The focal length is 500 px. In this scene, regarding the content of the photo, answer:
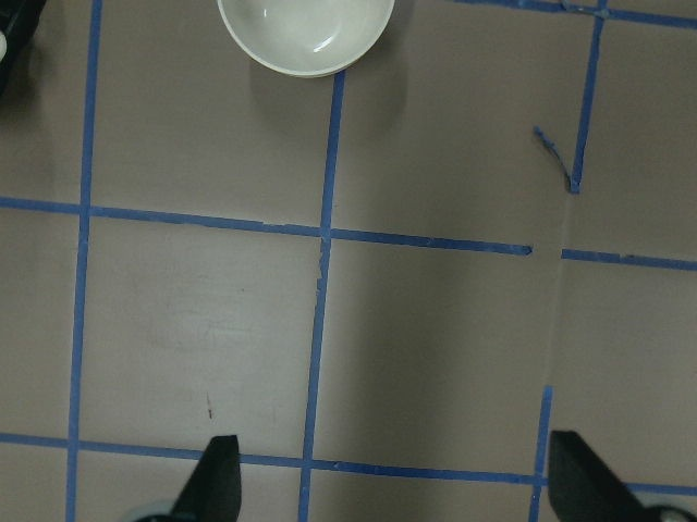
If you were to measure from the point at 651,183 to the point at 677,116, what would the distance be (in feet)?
0.233

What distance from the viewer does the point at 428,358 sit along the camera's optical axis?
1.709ft

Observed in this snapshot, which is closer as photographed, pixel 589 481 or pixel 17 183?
pixel 589 481

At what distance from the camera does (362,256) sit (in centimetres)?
51.2

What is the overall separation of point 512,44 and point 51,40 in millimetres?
452

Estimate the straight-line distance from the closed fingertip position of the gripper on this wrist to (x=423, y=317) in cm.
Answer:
36.2

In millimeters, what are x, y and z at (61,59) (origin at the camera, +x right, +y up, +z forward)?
(-284, 200, 493)

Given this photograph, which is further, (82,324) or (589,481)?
(82,324)

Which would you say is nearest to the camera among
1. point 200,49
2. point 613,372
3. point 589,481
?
point 589,481

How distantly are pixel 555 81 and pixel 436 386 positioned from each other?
332 mm

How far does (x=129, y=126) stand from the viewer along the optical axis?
49.8 cm

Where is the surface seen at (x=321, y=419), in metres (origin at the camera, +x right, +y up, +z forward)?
(-0.031, -0.162, 0.523)

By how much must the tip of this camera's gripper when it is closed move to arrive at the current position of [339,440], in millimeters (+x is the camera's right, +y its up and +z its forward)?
(-25, -128, 365)

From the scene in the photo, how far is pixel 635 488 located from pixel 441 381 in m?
0.241

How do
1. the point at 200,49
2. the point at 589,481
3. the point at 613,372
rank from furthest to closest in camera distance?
1. the point at 613,372
2. the point at 200,49
3. the point at 589,481

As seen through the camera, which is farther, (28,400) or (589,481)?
(28,400)

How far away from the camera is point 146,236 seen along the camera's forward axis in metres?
0.506

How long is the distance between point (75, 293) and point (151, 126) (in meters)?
0.184

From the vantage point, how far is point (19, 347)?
512 millimetres

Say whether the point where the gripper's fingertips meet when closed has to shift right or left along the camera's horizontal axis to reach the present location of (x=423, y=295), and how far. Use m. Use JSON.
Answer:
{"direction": "right", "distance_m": 0.061}

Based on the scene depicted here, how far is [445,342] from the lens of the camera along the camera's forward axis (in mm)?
520

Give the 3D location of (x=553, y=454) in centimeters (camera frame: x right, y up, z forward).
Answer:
(5.6, -5.3, 14.1)

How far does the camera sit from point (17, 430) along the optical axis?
0.518m

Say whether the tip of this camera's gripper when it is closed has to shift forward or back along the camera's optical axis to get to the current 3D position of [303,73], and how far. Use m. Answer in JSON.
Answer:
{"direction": "forward", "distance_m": 0.287}

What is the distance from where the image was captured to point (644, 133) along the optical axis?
50.9 centimetres

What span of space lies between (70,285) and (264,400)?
0.228 meters

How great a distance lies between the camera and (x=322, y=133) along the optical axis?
502 millimetres
